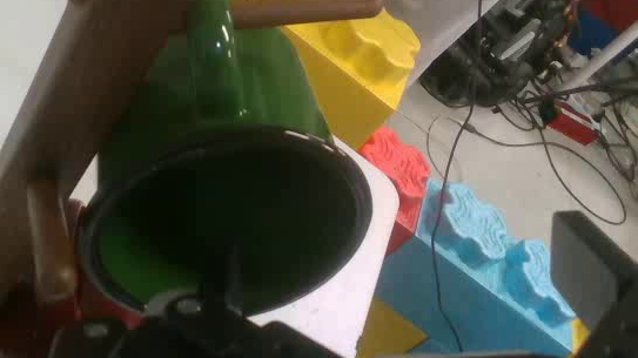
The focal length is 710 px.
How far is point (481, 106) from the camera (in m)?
2.061
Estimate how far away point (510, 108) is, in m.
2.178
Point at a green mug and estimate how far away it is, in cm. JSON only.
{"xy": [227, 181], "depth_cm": 26.8}
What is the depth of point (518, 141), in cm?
206.9
